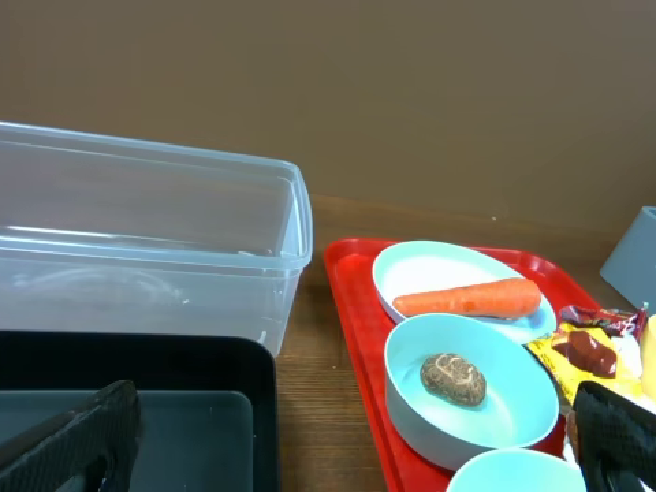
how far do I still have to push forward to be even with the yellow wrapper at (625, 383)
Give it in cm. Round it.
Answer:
15 centimeters in the pointing direction.
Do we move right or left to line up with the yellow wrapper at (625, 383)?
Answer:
Easy: right.
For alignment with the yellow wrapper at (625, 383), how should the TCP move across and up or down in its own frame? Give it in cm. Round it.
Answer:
The gripper should go 17 centimeters right and 13 centimeters down.
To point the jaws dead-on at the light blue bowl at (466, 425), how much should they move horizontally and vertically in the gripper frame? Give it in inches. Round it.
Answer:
You'd move 3 inches right and 7 inches down.
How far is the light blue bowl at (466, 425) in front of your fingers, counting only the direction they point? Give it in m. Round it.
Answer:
0.16 meters in the pointing direction.
